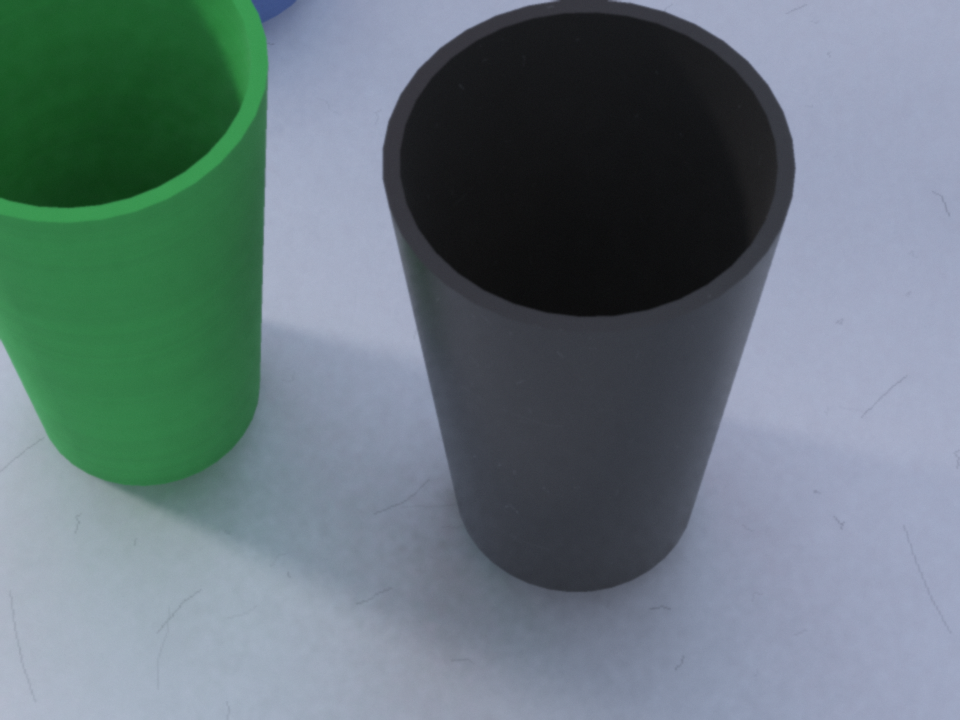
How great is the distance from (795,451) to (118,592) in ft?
0.46

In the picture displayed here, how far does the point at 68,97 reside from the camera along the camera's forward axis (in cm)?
51.8

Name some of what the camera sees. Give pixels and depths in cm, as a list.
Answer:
- cup [584,221]: 51.6 cm

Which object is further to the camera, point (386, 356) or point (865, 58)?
point (865, 58)

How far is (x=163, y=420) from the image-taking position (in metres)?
0.53

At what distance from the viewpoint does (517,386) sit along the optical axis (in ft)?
1.50

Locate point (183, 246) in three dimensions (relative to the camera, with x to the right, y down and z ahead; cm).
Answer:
(-5.2, -2.0, 47.3)

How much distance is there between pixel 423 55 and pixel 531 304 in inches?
3.87

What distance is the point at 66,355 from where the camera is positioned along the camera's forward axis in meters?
0.50

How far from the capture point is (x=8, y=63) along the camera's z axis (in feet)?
1.65

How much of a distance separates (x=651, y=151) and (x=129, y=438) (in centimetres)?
11.9

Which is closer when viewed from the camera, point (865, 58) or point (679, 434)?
point (679, 434)

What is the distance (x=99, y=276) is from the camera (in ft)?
1.54

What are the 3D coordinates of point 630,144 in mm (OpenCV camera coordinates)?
(28, -40, 496)

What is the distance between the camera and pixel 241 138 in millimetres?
463

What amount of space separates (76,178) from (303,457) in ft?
0.24

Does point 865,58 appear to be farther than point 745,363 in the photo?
Yes

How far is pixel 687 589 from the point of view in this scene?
0.54 m
